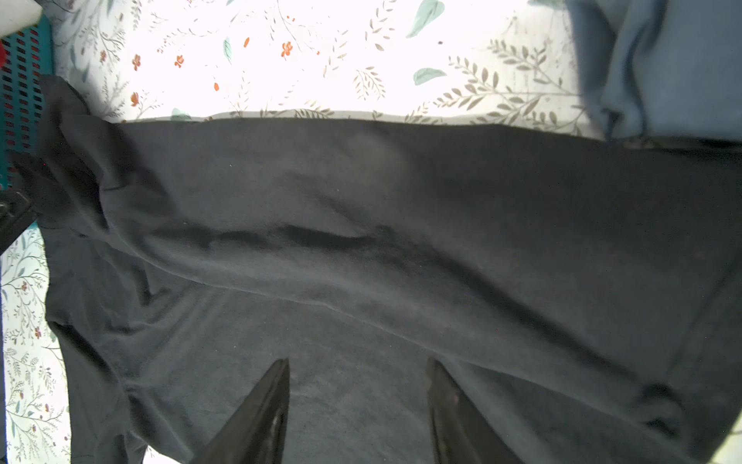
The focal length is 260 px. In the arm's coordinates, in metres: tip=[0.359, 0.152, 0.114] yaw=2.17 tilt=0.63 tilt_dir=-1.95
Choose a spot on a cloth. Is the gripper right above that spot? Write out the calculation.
Cloth: at (354, 247)
Going straight down, the gripper lands at: (402, 312)
Error right in the image ≈ -0.034 m
Error up in the image ≈ 0.040 m
Image right, in the arm's axes = (cos(yaw), sin(yaw)) = (cos(2.17), sin(2.17)) = (-0.564, 0.826)
Image up, in the arm's axes = (-sin(yaw), cos(yaw)) = (-0.826, -0.564)
Move = error right × image right + error up × image up = -0.034 × (-0.564, 0.826) + 0.040 × (-0.826, -0.564) = (-0.014, -0.051) m
Target = tip + move = (0.359, 0.152) + (-0.014, -0.051) = (0.345, 0.101) m
Length of the move = √((-0.014)² + (-0.051)²) = 0.053 m
Lined up (within 0.02 m)? 0.053 ≥ 0.02, so no
